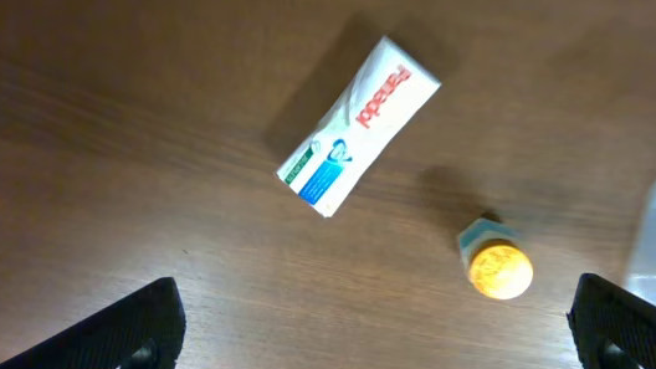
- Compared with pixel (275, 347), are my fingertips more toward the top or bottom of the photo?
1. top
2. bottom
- 1
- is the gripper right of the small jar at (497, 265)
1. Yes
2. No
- 2
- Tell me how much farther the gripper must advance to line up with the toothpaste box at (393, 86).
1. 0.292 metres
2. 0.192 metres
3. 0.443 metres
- 2
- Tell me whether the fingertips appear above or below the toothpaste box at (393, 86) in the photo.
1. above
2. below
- 2
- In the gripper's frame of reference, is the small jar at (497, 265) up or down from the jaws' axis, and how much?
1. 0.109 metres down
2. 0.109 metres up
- 1
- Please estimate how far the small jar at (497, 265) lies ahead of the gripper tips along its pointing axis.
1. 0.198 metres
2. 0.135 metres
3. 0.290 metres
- 2
